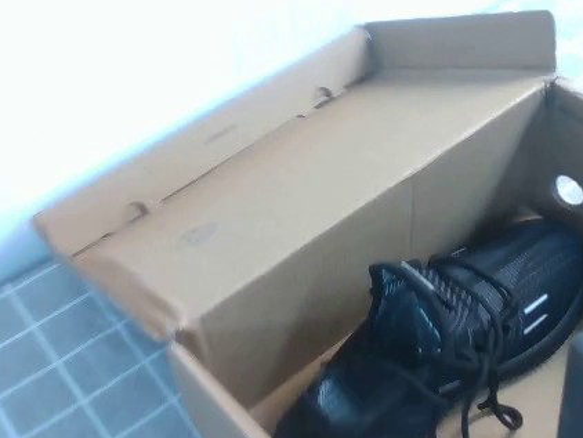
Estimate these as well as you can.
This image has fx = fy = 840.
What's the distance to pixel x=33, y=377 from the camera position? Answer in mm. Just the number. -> 598
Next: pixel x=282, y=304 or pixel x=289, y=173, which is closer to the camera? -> pixel x=282, y=304
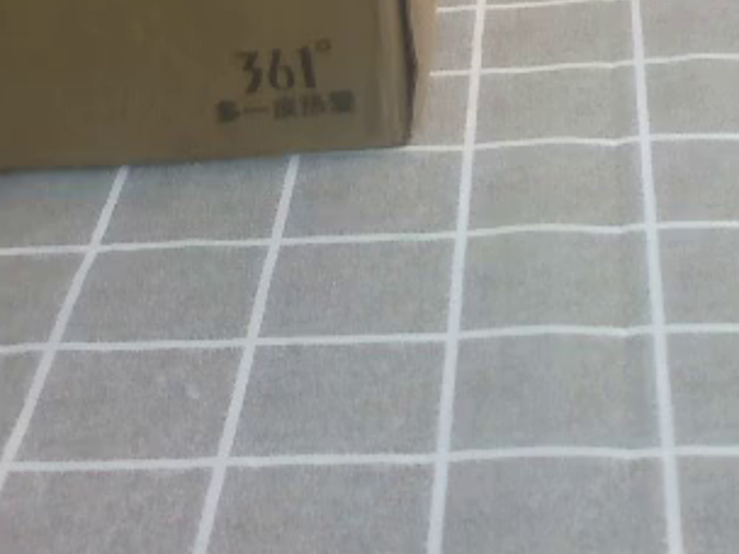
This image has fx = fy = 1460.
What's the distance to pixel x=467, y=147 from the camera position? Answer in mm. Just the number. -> 403
